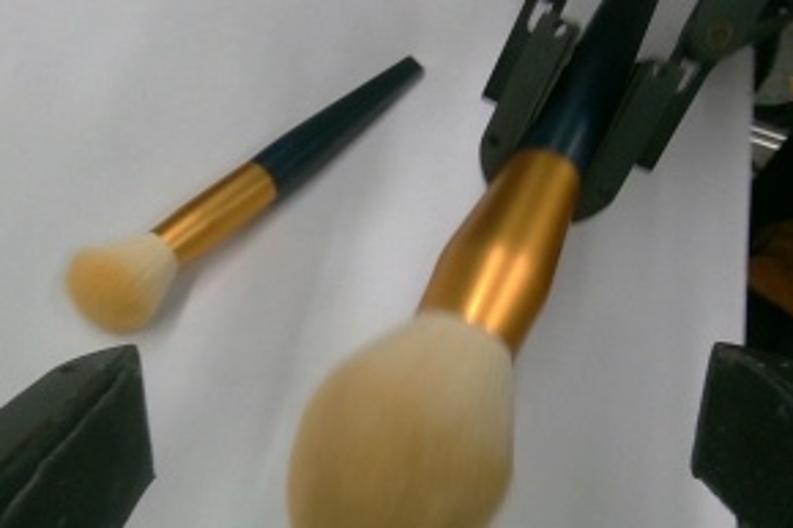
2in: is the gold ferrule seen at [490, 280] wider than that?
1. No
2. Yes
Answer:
1
